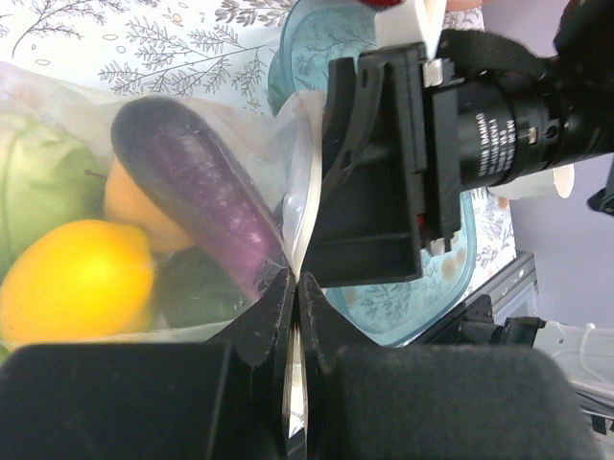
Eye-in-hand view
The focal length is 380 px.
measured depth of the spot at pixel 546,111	7 inches
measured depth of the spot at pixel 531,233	30 inches
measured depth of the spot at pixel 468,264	24 inches
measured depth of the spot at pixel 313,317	4 inches
